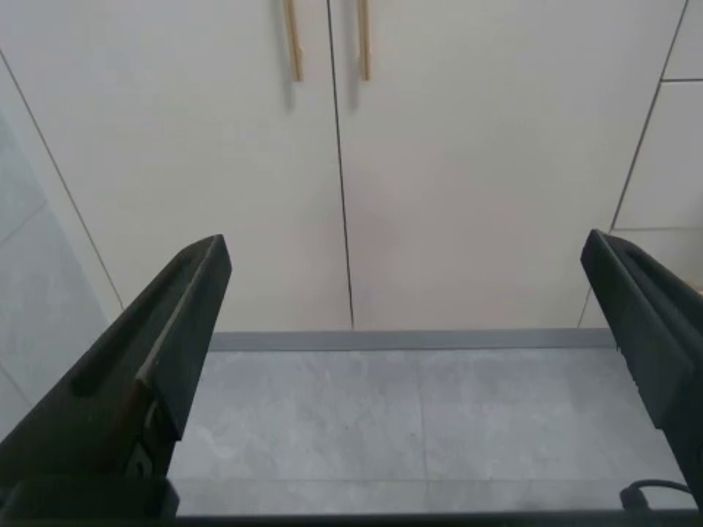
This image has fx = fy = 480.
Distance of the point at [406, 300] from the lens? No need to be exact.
84 centimeters.
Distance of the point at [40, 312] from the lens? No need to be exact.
69 centimeters.
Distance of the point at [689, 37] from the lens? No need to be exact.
55 centimeters.
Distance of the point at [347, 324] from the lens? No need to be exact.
88 centimeters.
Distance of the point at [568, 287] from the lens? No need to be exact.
80 centimeters.
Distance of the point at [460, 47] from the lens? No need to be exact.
57 centimeters.
